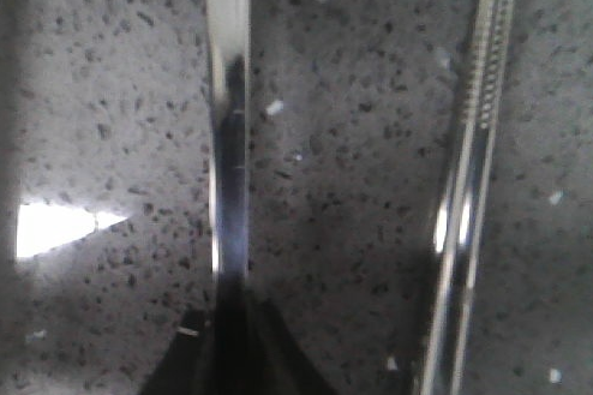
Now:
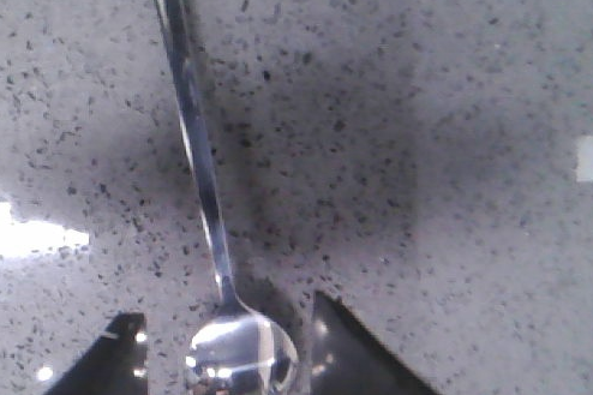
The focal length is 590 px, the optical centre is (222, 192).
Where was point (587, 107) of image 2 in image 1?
out of view
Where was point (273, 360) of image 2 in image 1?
out of view
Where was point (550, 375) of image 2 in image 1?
out of view
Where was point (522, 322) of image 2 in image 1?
out of view
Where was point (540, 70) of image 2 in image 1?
out of view
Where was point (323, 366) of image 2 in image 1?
on the gripper
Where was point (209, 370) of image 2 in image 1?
out of view
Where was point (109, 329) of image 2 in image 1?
on the gripper
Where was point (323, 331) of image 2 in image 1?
on the gripper
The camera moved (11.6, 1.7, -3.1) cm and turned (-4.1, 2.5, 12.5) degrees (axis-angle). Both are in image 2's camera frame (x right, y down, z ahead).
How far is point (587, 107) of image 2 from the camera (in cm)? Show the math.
In image 1: out of view, so can't triangulate
Depth by eye ≈ 19.1 cm
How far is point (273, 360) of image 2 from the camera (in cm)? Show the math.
In image 1: out of view, so can't triangulate
Depth by eye ≈ 19.0 cm
